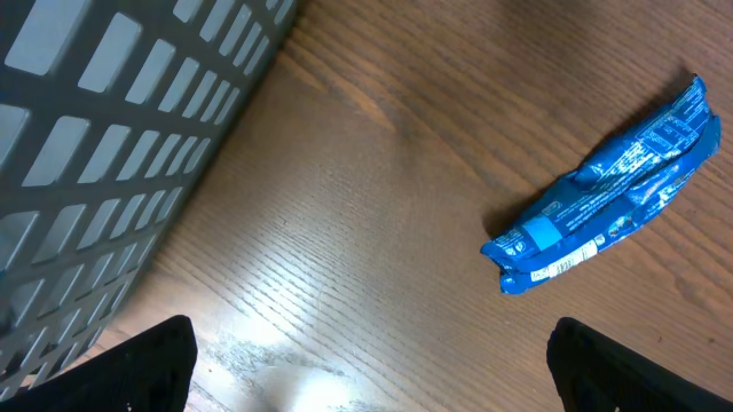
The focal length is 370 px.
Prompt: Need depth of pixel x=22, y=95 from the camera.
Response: Close to 9.6 cm.

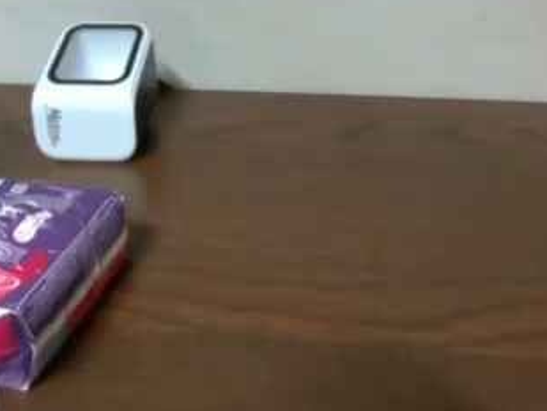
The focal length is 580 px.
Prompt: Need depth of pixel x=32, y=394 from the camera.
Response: Close to 29.3 cm.

